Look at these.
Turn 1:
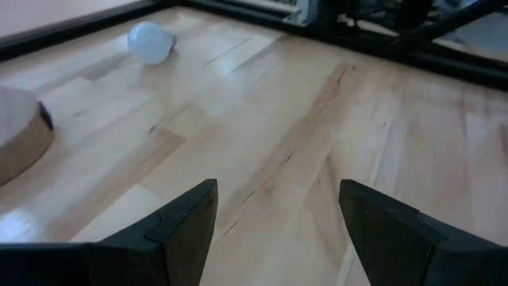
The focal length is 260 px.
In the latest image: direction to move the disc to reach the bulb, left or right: right
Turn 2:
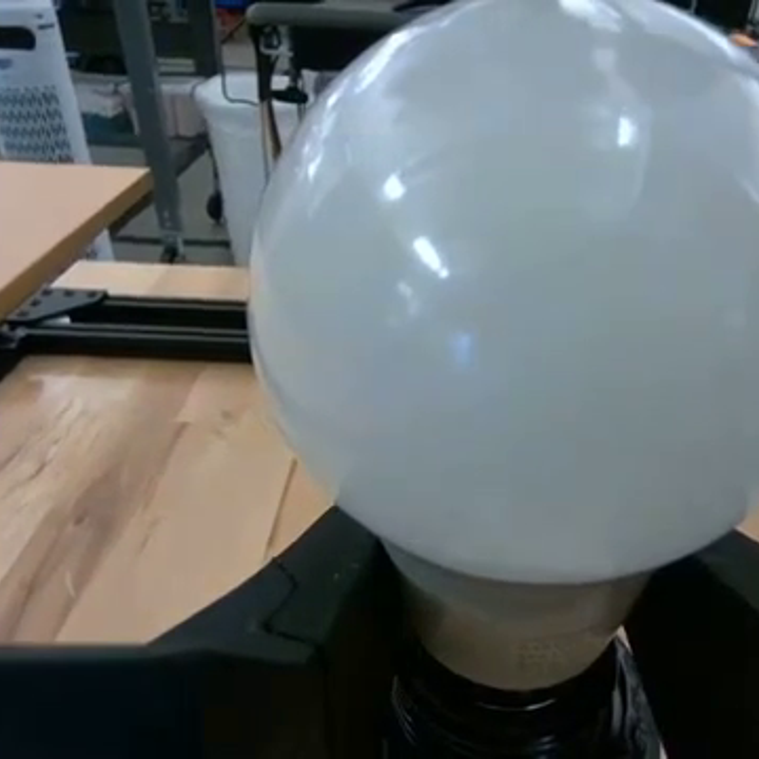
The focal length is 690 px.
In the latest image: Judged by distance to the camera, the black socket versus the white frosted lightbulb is farther.
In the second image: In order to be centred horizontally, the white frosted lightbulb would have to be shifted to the left.
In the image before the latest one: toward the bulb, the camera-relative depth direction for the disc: farther
